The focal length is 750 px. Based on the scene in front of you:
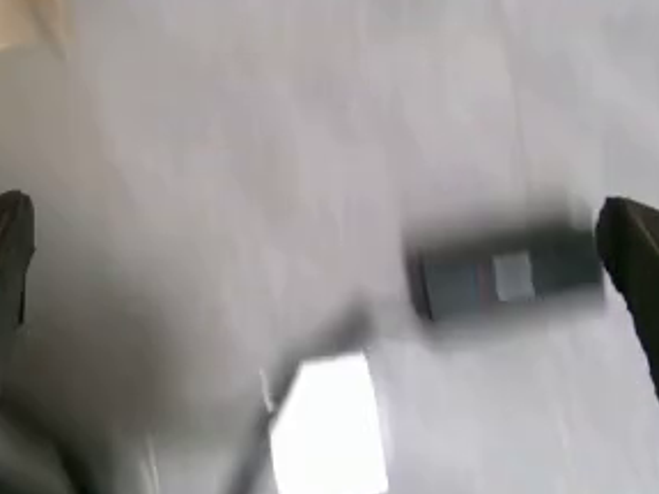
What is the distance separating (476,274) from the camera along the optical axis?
0.812m

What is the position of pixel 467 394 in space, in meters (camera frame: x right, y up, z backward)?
(0.152, -0.164, -0.860)

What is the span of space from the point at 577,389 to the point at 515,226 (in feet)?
0.656

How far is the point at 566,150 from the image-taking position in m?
0.873

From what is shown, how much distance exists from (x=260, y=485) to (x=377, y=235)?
0.303 metres

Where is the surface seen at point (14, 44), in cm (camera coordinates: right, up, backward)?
(-33.1, 21.3, -75.9)

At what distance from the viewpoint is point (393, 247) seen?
837mm

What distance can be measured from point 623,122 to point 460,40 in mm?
212

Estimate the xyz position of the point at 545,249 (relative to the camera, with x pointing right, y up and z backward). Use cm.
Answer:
(23.3, -0.2, -84.2)

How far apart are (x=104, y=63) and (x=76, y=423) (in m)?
0.387

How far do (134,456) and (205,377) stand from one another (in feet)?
0.373

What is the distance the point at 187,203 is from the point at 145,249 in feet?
0.217

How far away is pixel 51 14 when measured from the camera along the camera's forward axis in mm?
765

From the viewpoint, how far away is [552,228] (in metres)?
0.867

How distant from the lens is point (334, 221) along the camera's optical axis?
0.825 meters

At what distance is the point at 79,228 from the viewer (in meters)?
0.777

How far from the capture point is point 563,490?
882 millimetres

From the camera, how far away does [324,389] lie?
0.830m
